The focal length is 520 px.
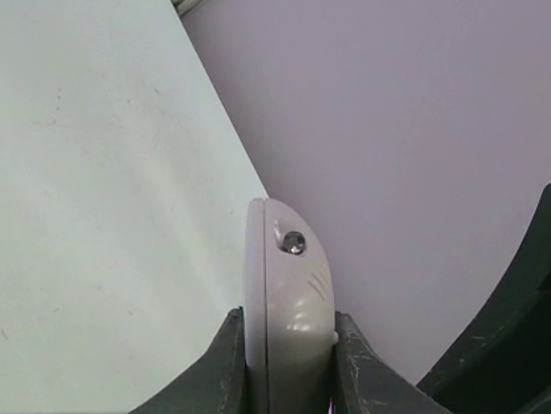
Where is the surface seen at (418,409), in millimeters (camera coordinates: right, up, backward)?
(23, -32, -79)

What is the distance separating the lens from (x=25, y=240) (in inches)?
15.20

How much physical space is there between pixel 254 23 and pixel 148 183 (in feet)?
1.441

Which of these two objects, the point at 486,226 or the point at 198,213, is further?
the point at 486,226

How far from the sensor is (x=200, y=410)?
79 mm

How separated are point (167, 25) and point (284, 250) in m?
0.760

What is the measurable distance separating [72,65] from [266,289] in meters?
0.515

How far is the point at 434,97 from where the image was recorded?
76.5 centimetres

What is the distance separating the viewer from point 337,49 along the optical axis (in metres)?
0.825

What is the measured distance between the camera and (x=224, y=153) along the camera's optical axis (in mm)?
752

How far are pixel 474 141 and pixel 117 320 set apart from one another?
557mm

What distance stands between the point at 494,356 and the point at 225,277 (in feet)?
1.460

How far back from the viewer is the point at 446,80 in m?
0.759

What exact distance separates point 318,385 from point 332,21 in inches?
31.27

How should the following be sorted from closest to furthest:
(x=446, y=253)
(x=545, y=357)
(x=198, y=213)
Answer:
(x=545, y=357), (x=198, y=213), (x=446, y=253)

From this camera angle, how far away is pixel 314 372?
4.19 inches

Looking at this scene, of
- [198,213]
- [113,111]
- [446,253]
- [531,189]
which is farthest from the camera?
[446,253]

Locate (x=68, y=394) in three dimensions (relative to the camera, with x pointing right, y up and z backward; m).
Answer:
(-0.139, -0.127, -0.347)

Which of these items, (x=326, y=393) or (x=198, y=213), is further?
(x=198, y=213)

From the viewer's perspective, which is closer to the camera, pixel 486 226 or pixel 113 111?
pixel 113 111

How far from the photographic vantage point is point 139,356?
0.420 metres

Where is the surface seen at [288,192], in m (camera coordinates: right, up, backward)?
(0.022, 0.023, -0.863)

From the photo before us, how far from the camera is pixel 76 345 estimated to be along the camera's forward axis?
374mm
